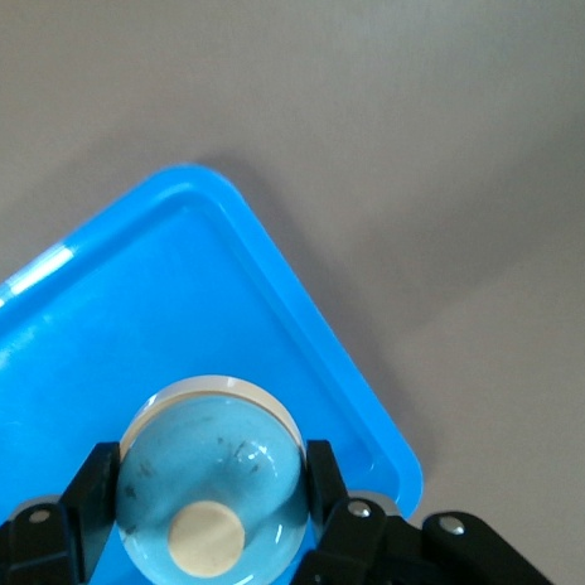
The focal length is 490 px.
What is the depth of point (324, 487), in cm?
12.6
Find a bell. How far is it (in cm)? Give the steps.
Position in the image: (209, 484)
Edge pixels: (117, 480), (304, 480)
Size in the image = 304 - 117 = 187 px
Real size ≈ 5.3 cm
Depth = focal length × real size / size in the image = 490 × 5.3 / 187 = 13.9 cm
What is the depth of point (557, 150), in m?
0.29
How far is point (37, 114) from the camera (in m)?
0.30
